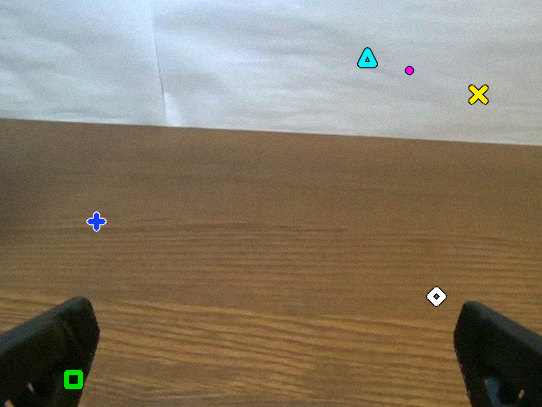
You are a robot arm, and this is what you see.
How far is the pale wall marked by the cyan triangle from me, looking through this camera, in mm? around 557 mm
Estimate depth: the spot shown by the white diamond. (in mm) around 331 mm
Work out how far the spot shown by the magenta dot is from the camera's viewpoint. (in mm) around 561 mm
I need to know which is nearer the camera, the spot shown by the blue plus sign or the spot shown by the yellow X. the spot shown by the blue plus sign
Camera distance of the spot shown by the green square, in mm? around 88 mm
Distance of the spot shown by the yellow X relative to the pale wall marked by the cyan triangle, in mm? around 183 mm
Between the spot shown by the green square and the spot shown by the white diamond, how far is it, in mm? around 315 mm
